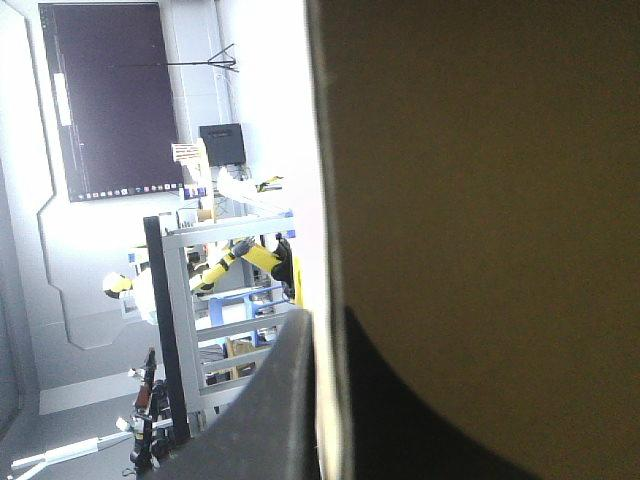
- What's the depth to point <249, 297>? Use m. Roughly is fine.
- 6.3m.
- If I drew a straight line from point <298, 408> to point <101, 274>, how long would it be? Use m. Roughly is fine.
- 6.3m.
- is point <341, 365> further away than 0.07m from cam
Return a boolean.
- True
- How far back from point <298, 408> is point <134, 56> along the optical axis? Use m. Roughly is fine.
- 5.9m.
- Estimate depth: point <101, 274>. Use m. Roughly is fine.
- 5.8m.
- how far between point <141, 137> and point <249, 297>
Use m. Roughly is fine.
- 2.4m.
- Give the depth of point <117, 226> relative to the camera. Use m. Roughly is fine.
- 5.9m.
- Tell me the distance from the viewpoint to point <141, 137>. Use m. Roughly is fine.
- 6.0m.
